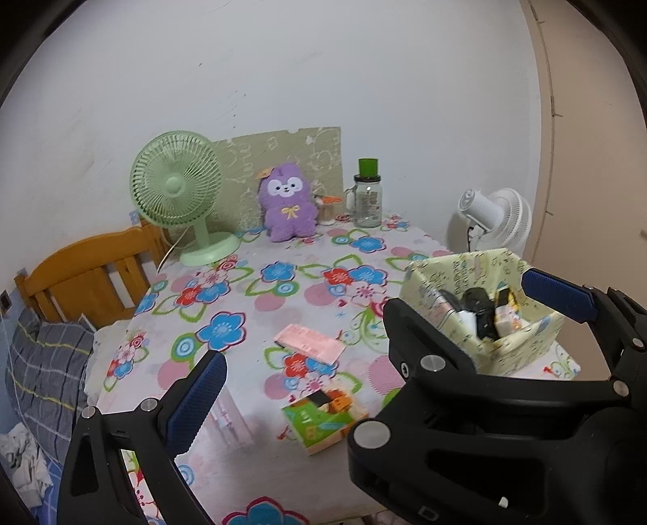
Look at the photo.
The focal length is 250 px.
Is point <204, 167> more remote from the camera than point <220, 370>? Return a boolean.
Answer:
True
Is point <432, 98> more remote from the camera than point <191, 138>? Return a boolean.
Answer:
True
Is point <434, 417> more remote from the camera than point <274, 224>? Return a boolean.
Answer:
False
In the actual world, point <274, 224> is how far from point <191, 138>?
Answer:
29.6 centimeters
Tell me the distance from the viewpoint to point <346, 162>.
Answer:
68.5 centimeters
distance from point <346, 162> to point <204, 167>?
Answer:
42.6 centimeters
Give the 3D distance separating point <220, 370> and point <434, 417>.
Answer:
8.9 centimeters
